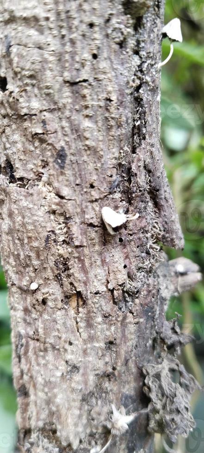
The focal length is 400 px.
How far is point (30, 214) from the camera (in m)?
0.122
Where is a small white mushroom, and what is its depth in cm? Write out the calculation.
Pixel: (172, 36)
Edges: (163, 65), (176, 17)
Span in the image = sqrt((176 - 163)^2 + (65 - 17)^2) = 50 px
True span: about 1.6 cm
Depth = focal length * true span / span in the image = 400 * 1.6 / 50 = 12.8 cm
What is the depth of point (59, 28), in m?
0.110
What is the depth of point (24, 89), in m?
0.115
